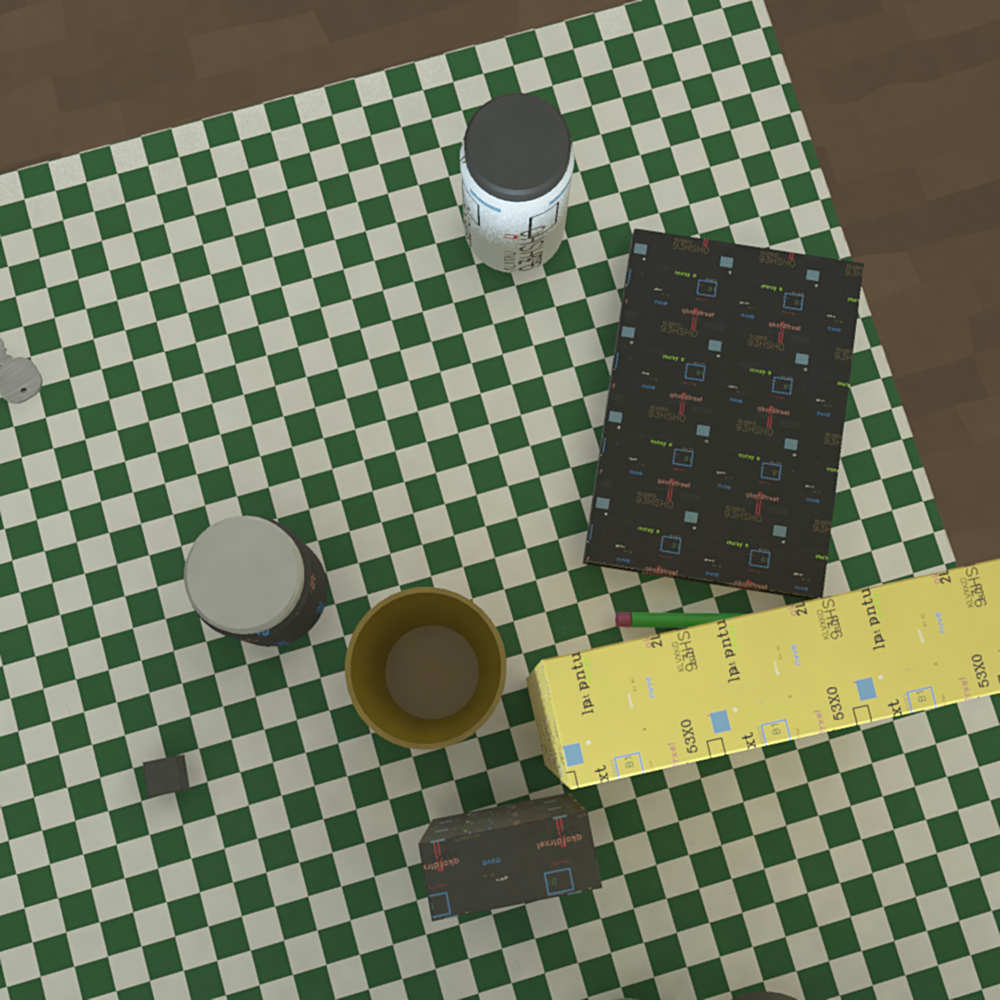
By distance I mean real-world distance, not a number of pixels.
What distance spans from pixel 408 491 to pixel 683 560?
17.5 cm

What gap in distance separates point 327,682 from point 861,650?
1.256 feet

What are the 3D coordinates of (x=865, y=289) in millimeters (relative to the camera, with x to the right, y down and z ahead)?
(450, -259, 1738)

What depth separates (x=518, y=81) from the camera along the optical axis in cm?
91.8

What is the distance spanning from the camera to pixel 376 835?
33.26 inches

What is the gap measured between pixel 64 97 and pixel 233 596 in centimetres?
122.3

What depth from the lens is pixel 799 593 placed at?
0.847 m

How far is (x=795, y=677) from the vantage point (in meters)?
0.573

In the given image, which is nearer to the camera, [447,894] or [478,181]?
[447,894]

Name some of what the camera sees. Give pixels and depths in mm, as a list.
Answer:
- jar [516,181]: 765 mm
- pen [669,619]: 856 mm

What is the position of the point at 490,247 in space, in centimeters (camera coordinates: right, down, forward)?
(-0.6, -15.3, 85.5)

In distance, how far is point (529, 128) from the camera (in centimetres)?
77.0

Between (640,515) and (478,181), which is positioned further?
(640,515)

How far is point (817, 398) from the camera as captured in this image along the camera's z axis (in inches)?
34.06

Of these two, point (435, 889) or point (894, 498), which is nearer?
point (435, 889)

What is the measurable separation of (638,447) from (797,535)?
11.0 cm

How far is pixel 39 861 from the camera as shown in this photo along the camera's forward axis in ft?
2.761

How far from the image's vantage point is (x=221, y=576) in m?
0.761
